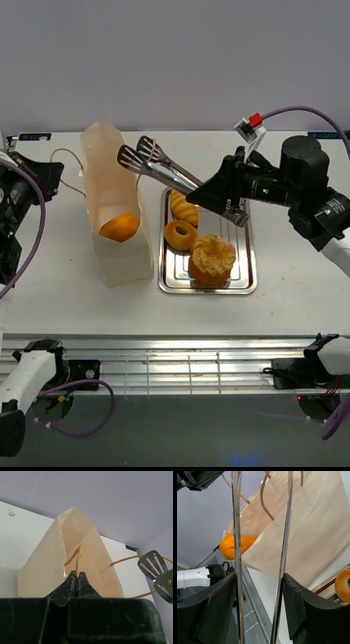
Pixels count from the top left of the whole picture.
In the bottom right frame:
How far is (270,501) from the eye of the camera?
0.329 meters

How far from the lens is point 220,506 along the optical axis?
0.699m

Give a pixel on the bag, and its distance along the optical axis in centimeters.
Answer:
(309, 536), 32.8 centimeters

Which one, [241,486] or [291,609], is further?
[241,486]

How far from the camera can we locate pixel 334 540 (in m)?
0.405

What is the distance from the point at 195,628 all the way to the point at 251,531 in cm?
28.9

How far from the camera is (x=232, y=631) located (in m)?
0.557

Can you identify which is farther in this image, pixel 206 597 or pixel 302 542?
pixel 302 542

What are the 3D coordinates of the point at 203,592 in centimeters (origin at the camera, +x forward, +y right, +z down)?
(9.2, -3.9, 2.3)

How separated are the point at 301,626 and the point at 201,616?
0.168 ft

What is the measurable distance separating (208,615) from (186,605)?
1.8 cm

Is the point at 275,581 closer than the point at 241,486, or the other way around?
the point at 275,581

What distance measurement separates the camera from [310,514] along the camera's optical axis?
298 mm

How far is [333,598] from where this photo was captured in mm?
418

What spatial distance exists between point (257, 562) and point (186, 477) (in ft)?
0.720

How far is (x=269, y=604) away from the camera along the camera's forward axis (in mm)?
522

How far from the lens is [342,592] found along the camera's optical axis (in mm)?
380

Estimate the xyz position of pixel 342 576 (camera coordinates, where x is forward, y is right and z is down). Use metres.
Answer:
(0.397, 0.226, 0.053)
